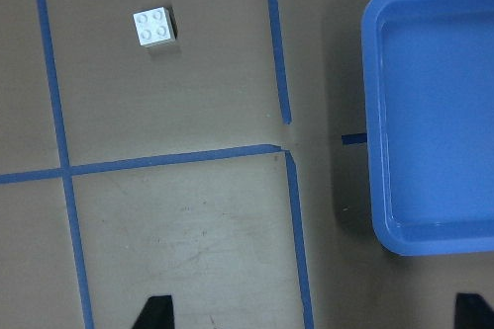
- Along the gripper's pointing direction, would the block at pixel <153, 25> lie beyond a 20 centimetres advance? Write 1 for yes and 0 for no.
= 1
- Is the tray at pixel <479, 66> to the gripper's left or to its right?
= right
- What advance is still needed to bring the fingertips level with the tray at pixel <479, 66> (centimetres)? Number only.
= 31.3
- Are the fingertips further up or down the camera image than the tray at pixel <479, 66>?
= down
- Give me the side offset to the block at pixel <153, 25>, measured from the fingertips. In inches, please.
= 5.5 to the left
